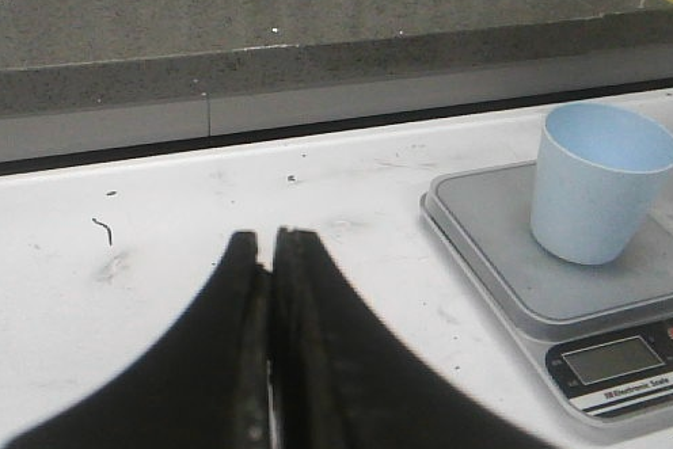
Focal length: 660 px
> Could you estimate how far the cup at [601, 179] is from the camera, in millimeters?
373 millimeters.
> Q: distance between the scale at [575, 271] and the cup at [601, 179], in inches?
3.0 inches.
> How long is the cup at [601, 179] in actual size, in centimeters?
10.1 centimeters.
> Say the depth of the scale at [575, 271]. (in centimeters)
41.7 centimeters.
